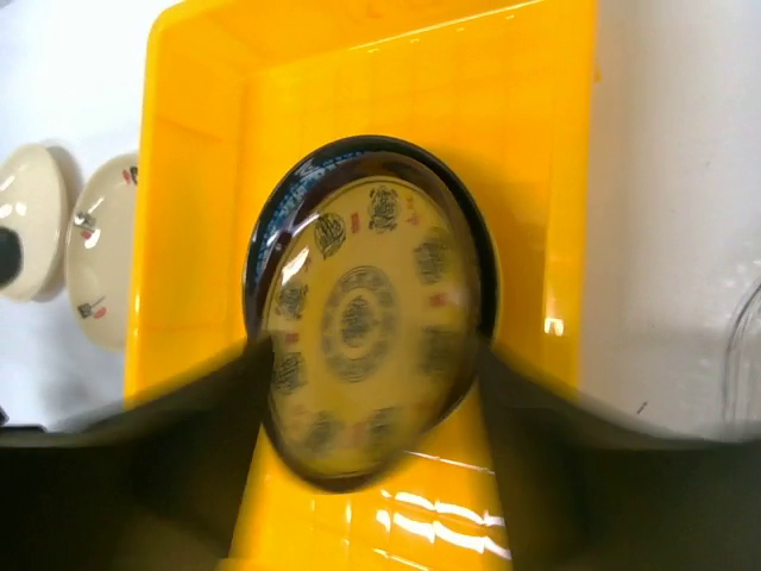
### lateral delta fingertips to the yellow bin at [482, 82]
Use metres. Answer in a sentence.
Lining my fingers up with the yellow bin at [482, 82] takes a sideways move of 0.050 m right.

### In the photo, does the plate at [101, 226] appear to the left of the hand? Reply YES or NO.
YES.

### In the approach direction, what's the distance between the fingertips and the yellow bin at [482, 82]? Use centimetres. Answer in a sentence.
Moving straight along its axis, the tool tip reaches the level of the yellow bin at [482, 82] after 14.5 cm.

